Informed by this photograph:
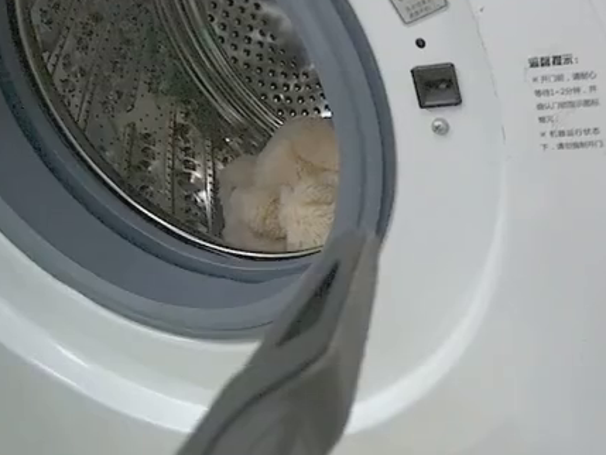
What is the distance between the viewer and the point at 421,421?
44.7 cm

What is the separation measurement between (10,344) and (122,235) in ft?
0.381

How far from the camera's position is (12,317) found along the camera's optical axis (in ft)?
2.035

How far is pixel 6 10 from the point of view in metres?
0.554

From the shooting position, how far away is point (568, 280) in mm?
339

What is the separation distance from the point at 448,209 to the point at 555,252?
0.221 ft

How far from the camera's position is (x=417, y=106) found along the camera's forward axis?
0.349m

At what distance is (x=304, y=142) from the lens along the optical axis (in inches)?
26.55

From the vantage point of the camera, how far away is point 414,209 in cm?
38.8

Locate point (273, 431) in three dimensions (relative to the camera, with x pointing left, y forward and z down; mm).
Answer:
(3, 79, 22)

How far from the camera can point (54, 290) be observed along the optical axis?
58.4 cm

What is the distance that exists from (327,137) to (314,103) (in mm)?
58

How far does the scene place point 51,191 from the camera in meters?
0.590

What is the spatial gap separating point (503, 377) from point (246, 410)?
0.343 metres

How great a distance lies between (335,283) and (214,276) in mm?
501

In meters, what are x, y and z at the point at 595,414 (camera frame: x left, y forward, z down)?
(-0.167, 0.378, 0.110)

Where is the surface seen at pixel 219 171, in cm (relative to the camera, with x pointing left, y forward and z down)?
(7.7, 73.4, -5.7)
